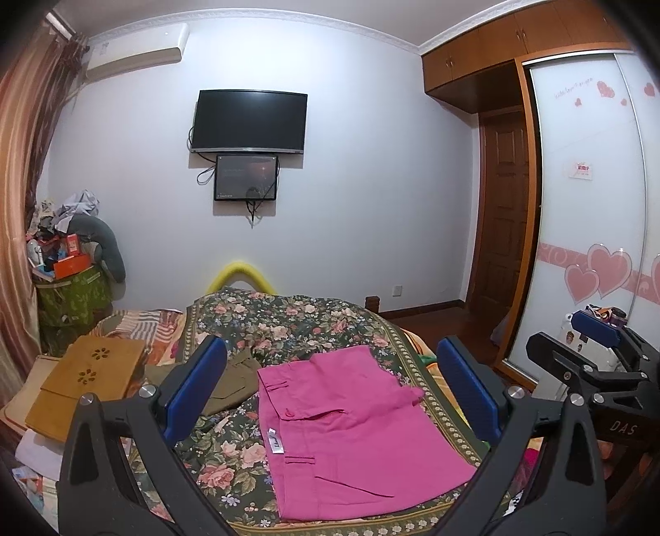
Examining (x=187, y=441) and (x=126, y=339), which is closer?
(x=187, y=441)

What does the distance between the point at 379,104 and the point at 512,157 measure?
1260mm

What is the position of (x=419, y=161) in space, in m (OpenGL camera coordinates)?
(0.735, 0.866, -1.900)

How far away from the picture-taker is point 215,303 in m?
0.86

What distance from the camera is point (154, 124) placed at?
3.854ft

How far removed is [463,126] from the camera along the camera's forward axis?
1982 millimetres

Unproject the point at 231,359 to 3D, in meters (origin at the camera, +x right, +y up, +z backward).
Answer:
(-0.290, -0.274, -0.658)

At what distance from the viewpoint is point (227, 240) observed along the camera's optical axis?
1.56 meters

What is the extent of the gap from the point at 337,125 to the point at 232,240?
1.08m

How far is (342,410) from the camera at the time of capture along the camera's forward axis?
445 millimetres

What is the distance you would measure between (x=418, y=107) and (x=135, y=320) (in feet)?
8.03

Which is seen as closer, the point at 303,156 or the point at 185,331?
the point at 185,331

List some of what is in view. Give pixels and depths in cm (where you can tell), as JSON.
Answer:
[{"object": "wooden lap tray", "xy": [86, 379]}, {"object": "floral bedspread", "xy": [289, 321], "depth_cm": 86.3}, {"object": "olive garment", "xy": [230, 383], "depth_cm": 56.1}, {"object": "wardrobe", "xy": [594, 247]}]

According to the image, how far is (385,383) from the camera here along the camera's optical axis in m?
0.54

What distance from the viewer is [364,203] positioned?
5.993ft

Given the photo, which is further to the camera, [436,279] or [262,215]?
[436,279]

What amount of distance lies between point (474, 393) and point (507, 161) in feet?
8.04

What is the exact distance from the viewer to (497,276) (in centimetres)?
195.6
